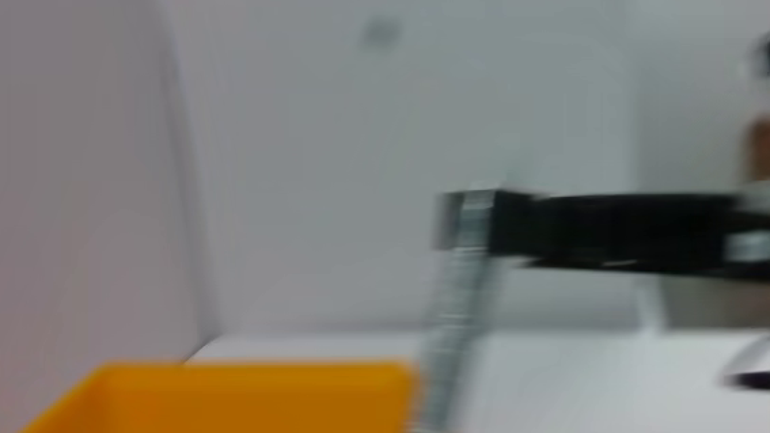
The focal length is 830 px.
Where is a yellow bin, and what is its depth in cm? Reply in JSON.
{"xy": [140, 424], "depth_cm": 47.1}
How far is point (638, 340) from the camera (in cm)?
64.2
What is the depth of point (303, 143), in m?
0.735
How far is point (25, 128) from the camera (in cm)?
56.1
